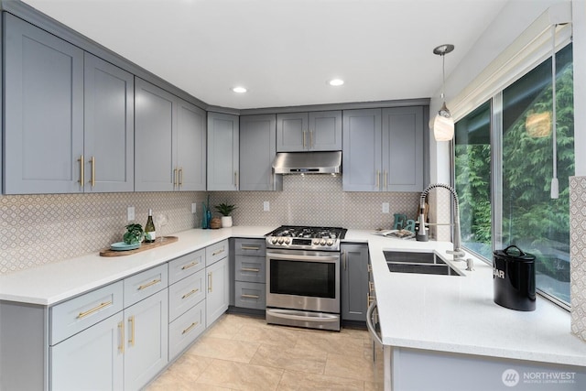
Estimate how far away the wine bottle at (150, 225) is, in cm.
260.4
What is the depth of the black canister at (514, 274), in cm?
121.8
